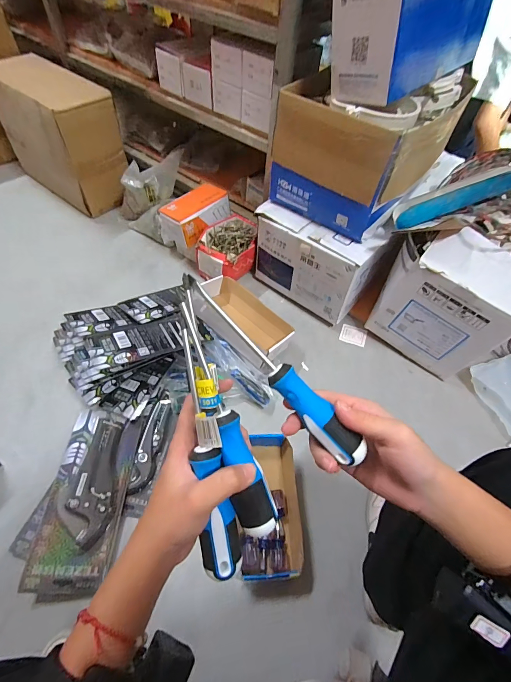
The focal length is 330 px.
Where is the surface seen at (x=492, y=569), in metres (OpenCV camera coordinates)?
(0.170, 0.164, 0.233)

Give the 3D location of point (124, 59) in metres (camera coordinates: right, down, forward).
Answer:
(-0.367, -0.788, 0.911)

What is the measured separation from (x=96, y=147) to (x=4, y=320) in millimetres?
570

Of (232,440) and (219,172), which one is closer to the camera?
(232,440)

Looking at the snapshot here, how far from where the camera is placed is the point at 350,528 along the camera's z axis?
24.39 inches

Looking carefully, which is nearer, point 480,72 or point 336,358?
point 336,358

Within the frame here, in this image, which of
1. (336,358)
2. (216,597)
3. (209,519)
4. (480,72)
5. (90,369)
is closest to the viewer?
(209,519)

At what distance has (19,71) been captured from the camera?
34.30 inches

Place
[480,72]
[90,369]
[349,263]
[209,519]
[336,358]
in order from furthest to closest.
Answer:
[480,72] > [336,358] > [349,263] > [90,369] > [209,519]

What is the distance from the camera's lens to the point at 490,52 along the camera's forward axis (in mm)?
962

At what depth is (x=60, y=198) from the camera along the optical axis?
114.4 cm

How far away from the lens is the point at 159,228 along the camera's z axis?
1.012m

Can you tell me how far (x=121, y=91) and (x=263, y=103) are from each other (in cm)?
61.2

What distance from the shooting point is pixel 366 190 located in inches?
25.57

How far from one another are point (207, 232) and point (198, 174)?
27.2 cm

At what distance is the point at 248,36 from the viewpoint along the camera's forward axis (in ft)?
2.171

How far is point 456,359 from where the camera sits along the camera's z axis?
79.6cm

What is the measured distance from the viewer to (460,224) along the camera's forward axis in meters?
0.644

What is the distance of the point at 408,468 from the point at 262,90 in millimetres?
815

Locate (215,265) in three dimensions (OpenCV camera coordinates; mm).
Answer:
(-111, -209, 908)

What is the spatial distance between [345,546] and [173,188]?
109.7 centimetres

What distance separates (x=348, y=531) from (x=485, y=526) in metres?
0.447

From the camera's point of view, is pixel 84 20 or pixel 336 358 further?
pixel 84 20
